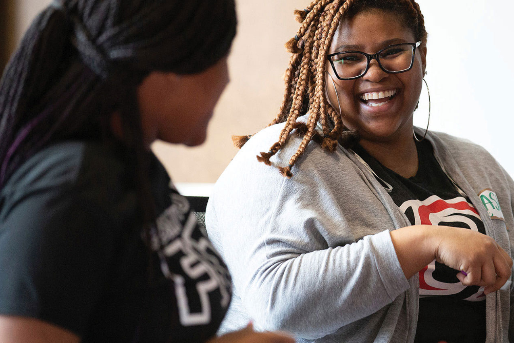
Measured from the camera, the black-rimmed glasses is 1.22 m away.
The longest measurement of the black-rimmed glasses is around 0.13 m.
